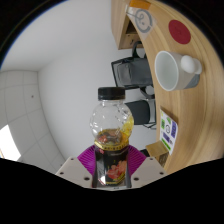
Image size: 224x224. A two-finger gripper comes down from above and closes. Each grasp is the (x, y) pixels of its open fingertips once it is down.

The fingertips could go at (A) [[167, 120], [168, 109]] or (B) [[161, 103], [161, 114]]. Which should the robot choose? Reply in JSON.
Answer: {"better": "A", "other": "off_balance"}

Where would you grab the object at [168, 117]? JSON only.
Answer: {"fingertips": [[167, 119], [168, 111]]}

